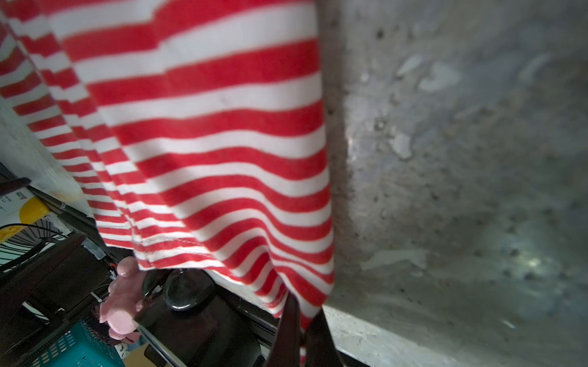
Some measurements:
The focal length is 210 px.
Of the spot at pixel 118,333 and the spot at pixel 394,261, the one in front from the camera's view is the spot at pixel 394,261.
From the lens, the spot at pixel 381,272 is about 6.8 cm away.
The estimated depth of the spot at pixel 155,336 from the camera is 13.9 cm.
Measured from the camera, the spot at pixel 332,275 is 7.2 cm away.
